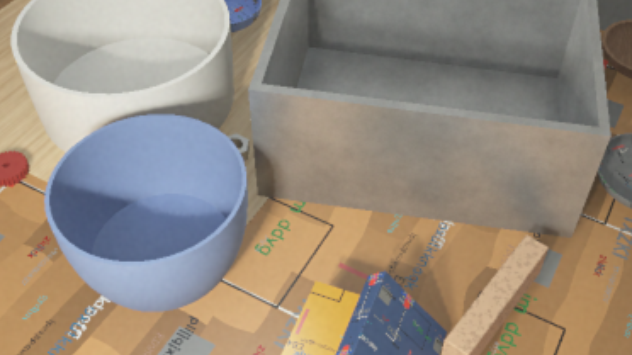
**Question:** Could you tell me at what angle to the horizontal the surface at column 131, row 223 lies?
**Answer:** 0 degrees

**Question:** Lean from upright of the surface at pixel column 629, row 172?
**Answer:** 88 degrees

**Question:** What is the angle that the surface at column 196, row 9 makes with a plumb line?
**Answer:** 1 degree

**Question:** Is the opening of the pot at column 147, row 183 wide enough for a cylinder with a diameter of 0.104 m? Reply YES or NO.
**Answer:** YES

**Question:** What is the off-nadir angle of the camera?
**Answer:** 40 degrees

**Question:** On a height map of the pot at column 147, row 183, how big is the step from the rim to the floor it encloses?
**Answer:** 0.086 m

